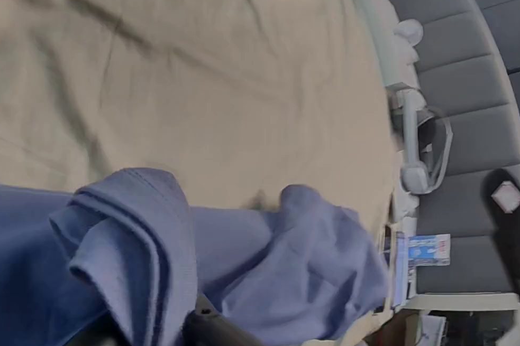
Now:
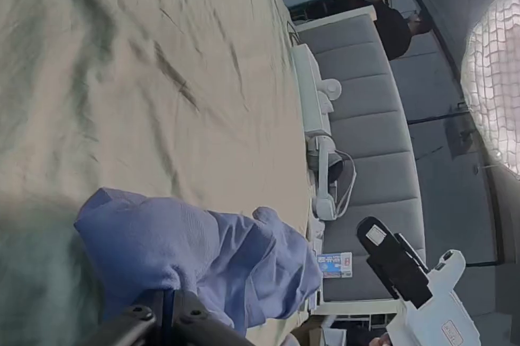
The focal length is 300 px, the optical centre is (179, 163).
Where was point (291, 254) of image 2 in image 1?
[338, 255]
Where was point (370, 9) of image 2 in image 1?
out of view
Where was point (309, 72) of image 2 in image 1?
[380, 14]
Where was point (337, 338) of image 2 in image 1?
[435, 328]
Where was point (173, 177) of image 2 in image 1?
[91, 145]
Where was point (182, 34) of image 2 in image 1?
out of view
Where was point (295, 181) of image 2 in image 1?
[375, 149]
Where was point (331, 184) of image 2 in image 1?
[423, 148]
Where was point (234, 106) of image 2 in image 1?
[244, 49]
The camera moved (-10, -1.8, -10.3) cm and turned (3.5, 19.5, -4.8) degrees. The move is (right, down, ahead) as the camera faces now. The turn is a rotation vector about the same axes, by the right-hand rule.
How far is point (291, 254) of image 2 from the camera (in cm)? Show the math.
Same point in image 1: (338, 255)
Lens distortion: too large to triangulate
Depth ≈ 34.3 cm
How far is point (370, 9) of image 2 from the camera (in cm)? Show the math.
Same point in image 1: out of view, so can't triangulate
Depth ≈ 102.4 cm
